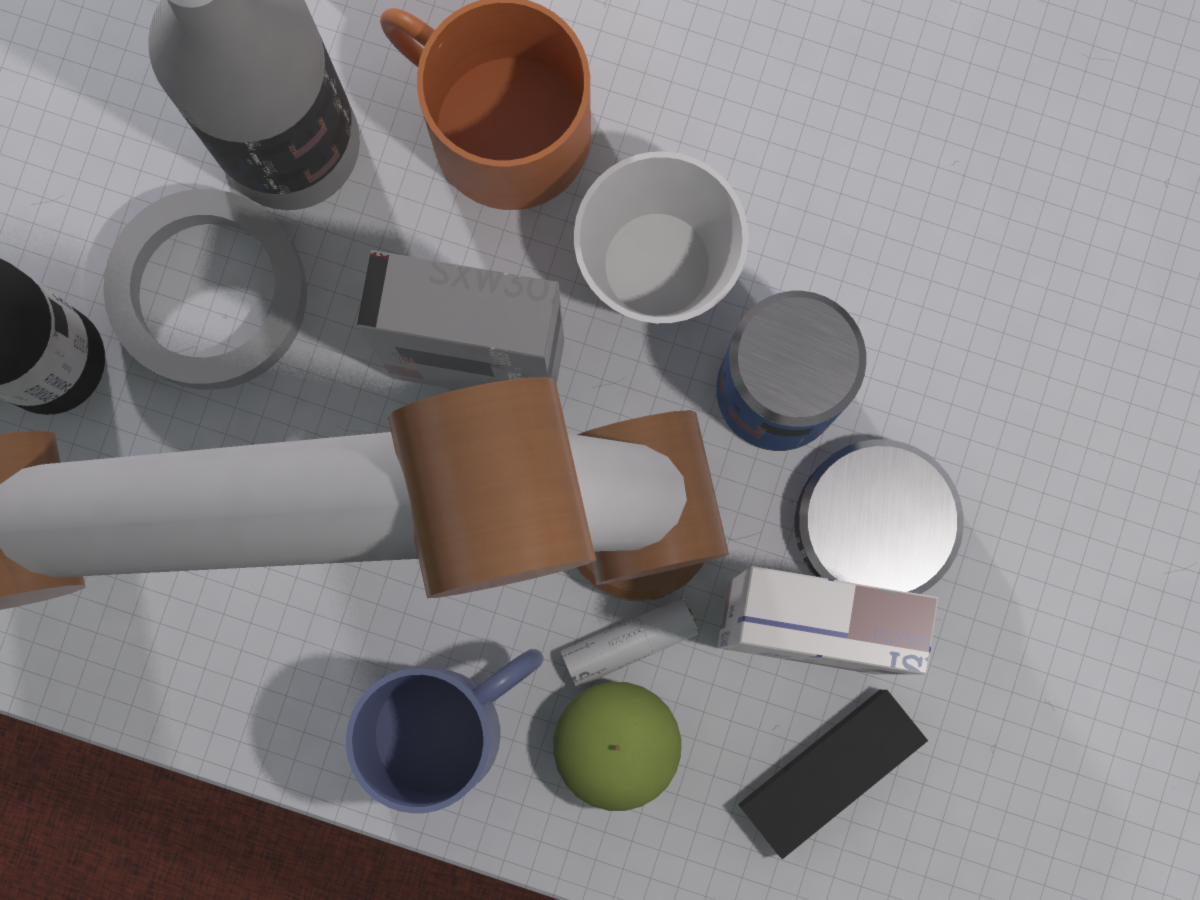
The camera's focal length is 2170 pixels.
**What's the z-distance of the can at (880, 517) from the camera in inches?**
about 44.0 inches

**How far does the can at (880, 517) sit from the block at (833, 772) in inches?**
about 5.2 inches

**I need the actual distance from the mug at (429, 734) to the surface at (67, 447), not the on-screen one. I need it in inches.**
about 9.7 inches

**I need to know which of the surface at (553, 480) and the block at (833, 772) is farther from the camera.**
the block at (833, 772)

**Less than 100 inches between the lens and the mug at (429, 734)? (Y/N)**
Y

